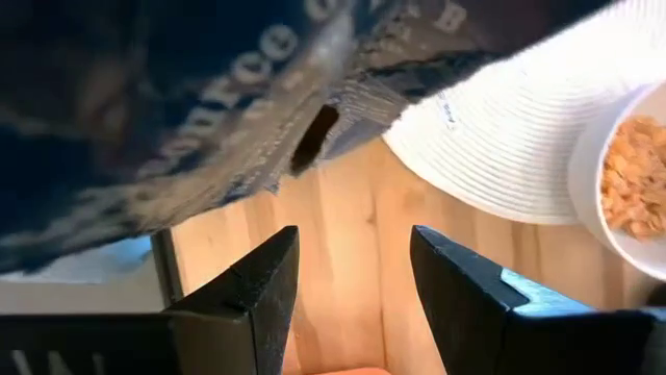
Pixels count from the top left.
the spot at (x=189, y=271) z-depth = 309 millimeters
the spot at (x=440, y=110) distance to camera = 289 millimeters
depth at the spot at (x=542, y=340) = 51 millimeters
the spot at (x=494, y=215) observed depth = 300 millimeters
viewer distance to the spot at (x=530, y=141) = 291 millimeters
